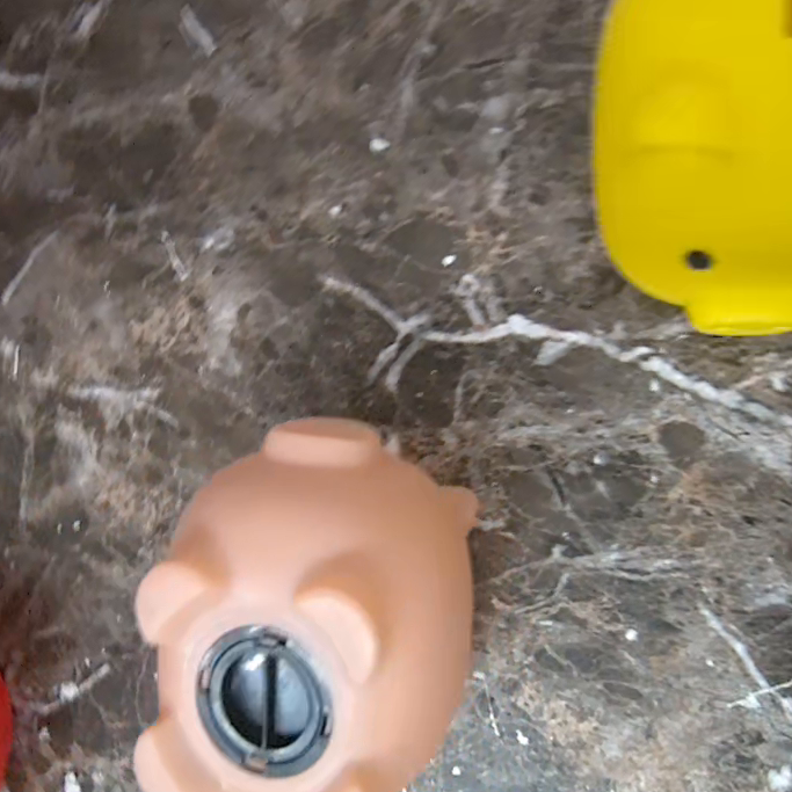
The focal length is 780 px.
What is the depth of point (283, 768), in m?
0.23
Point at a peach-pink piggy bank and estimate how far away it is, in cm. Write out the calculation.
Pixel: (307, 604)
Edge pixels: (143, 580), (466, 681)
Size in pixels = sqrt((466 - 143)^2 + (681 - 580)^2) = 338 px
Actual size: about 10.1 cm
Distance from the camera = focal length * actual size / size in pixels = 780 * 10.1 / 338 = 23.3 cm
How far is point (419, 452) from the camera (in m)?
0.32
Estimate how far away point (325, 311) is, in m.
0.33
